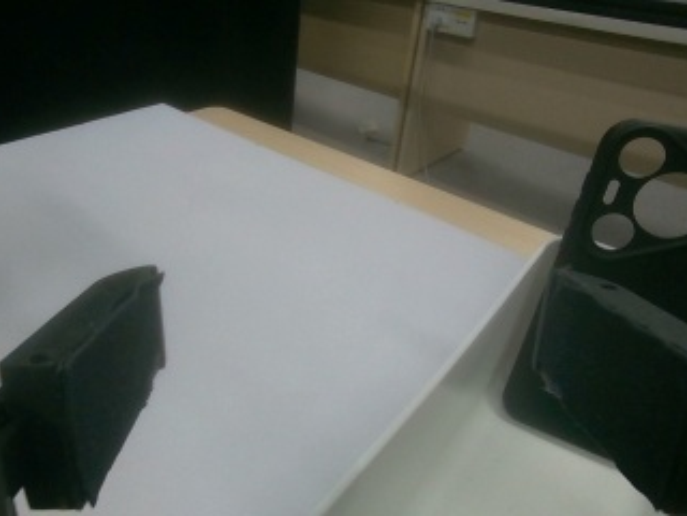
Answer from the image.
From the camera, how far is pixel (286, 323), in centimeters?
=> 31.9 centimeters, roughly.
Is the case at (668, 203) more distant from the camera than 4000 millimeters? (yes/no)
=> no
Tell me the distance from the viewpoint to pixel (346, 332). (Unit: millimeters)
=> It's roughly 318 millimeters from the lens.
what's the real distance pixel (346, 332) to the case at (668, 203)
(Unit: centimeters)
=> Just about 211.0 centimeters.
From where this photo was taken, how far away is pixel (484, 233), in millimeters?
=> Depth: 477 millimeters.
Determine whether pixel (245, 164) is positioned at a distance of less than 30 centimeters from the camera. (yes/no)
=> no
